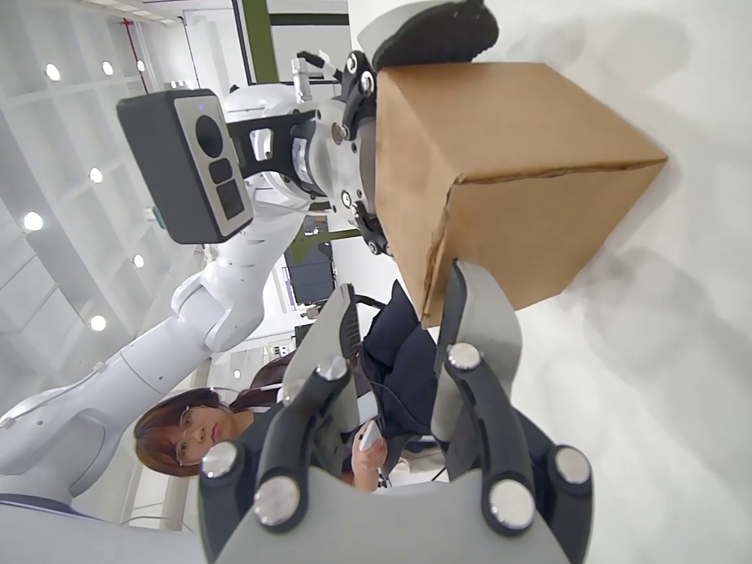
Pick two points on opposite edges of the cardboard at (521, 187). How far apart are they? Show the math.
Physical size ≈ 11.2 cm
Edges: (514, 63), (529, 305)
Size in the image = √((529 − 514)² + (305 − 63)²) = 242 px
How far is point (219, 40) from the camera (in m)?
5.098
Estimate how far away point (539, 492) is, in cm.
6.6
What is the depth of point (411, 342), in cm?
76.8
